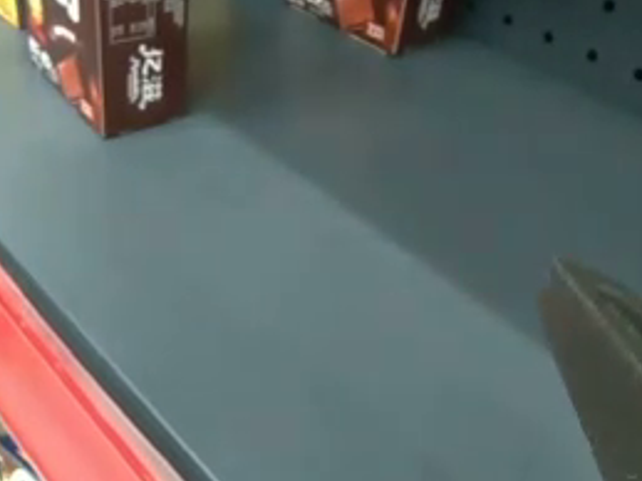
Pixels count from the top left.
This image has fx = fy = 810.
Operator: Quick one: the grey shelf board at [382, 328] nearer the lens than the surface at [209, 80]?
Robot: Yes.
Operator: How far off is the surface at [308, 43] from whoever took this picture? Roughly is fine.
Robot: The depth is 45 cm.
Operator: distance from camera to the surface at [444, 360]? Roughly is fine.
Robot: I'd estimate 28 cm.
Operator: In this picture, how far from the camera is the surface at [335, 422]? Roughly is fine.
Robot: 26 cm.
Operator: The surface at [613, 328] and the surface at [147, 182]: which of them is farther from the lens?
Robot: the surface at [147, 182]
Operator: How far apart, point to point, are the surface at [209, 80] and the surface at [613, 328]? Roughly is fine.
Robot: Estimated: 32 cm.
